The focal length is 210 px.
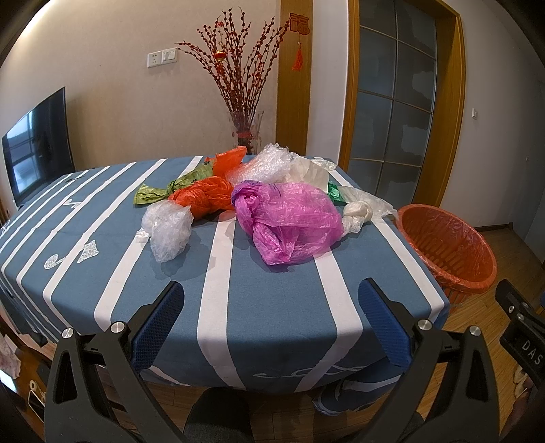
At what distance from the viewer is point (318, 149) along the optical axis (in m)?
1.06

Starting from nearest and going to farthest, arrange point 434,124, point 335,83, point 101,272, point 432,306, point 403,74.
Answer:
point 432,306, point 101,272, point 335,83, point 403,74, point 434,124

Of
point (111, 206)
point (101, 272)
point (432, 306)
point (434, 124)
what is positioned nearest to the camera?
point (432, 306)

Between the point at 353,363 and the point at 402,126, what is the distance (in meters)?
1.65

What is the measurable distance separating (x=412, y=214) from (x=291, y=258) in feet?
1.19

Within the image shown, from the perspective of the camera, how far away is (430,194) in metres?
1.36

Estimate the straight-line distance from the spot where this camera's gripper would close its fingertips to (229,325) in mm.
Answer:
85

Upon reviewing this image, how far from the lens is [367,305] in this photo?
98 mm

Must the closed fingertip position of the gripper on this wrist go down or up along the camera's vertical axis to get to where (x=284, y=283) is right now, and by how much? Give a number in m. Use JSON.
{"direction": "down", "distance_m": 0.033}

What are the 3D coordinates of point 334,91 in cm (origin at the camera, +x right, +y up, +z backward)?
(31.9, 65.8, -88.3)

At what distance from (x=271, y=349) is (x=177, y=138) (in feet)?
3.54

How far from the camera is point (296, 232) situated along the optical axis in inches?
10.26

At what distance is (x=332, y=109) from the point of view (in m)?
0.94

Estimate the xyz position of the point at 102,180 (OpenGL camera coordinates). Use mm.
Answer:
(-523, 125, -482)

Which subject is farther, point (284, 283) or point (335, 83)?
point (335, 83)

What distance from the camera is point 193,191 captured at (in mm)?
304

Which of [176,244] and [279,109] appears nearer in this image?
[176,244]

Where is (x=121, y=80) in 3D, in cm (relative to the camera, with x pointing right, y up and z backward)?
(-81.3, 75.9, -72.0)

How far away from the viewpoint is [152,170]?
0.53m

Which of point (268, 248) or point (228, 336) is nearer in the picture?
point (228, 336)

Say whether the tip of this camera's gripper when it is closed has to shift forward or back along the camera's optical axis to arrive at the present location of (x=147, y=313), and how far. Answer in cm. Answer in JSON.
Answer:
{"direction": "back", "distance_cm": 5.7}

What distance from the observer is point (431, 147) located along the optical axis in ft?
4.20

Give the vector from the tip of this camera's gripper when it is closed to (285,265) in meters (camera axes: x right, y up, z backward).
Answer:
(0.017, -0.018, -0.114)

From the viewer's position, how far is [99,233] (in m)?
0.27

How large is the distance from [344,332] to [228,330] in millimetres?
108

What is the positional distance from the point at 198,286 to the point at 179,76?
1.04 m

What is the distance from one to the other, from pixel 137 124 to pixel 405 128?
1815 millimetres
